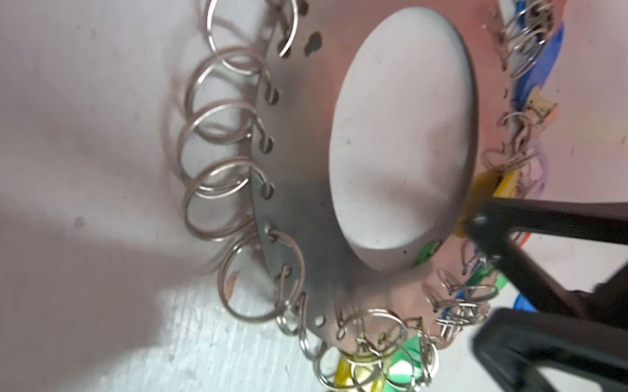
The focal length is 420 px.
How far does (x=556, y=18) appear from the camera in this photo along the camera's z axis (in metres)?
0.195

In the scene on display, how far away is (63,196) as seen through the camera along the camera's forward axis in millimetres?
83

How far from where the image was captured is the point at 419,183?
0.541 feet

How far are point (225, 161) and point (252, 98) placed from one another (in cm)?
1.6

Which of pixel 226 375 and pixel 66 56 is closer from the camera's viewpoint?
pixel 66 56

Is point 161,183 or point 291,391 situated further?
point 291,391

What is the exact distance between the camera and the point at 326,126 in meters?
0.123

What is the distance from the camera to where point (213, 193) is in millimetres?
106

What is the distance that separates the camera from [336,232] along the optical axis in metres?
0.134

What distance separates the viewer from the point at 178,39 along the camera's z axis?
3.59 inches

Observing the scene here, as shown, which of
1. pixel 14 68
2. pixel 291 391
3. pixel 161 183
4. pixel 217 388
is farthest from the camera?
pixel 291 391

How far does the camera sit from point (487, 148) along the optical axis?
0.617 ft

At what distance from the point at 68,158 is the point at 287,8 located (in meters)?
0.061

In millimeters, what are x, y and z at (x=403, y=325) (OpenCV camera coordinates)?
(36, 49, 172)

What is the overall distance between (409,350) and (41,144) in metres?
0.153

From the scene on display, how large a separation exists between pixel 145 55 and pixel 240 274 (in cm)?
5.8

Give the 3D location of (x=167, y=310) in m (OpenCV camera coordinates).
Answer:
(-0.036, 0.026, 0.105)
